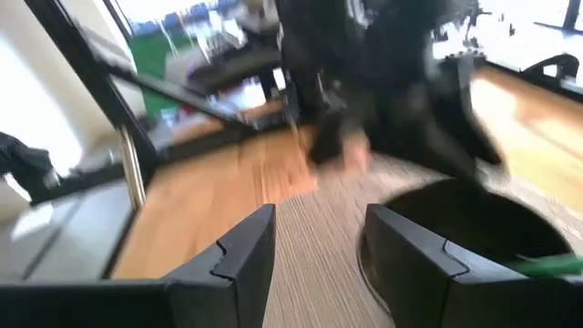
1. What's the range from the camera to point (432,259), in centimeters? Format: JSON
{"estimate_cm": 6.4}
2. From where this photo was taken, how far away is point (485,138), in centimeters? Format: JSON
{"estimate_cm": 21.2}
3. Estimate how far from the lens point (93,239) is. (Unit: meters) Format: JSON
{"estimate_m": 0.491}
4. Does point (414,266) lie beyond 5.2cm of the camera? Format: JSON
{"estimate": true}
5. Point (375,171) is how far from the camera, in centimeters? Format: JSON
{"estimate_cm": 43.8}
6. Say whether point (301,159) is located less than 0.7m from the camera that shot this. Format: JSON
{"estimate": true}
